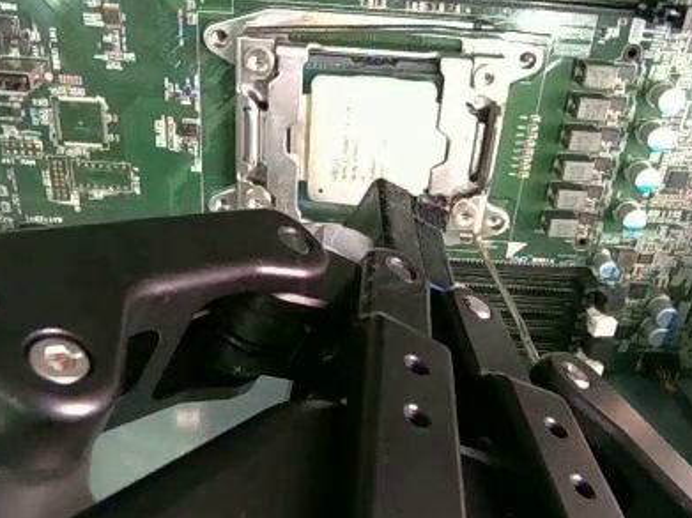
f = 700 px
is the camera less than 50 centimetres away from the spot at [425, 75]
yes
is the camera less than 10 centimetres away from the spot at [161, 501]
yes
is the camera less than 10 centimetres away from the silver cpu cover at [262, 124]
no
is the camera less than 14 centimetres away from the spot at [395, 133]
no
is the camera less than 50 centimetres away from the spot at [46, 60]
yes
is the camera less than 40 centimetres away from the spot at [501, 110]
yes
